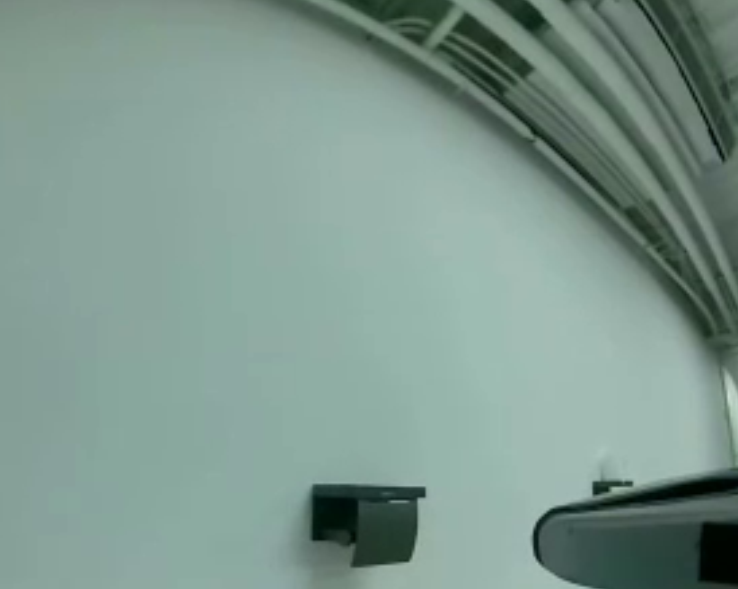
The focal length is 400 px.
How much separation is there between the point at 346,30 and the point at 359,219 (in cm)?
91.7

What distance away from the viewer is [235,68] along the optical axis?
3.374 ft

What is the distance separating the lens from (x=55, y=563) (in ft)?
1.200

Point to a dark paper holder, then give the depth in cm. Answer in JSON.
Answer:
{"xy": [367, 517], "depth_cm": 60.3}

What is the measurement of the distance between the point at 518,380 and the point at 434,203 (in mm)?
588

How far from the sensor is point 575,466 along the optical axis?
1.322 meters

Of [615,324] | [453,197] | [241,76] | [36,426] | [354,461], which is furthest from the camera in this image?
[615,324]

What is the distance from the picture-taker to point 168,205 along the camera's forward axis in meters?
0.731

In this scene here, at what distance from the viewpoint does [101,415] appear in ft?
1.643

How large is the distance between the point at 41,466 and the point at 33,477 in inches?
0.79

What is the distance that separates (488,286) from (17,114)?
4.233 feet

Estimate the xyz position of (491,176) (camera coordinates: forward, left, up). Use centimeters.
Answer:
(166.3, -47.9, 46.5)

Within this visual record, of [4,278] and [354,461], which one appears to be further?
[354,461]

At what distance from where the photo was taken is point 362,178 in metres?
1.130

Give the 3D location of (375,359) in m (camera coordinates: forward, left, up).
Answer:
(0.899, -0.017, -0.139)

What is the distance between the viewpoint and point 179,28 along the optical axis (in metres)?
0.979

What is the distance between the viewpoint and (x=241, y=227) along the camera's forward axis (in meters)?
0.816

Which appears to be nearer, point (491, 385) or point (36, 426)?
point (36, 426)
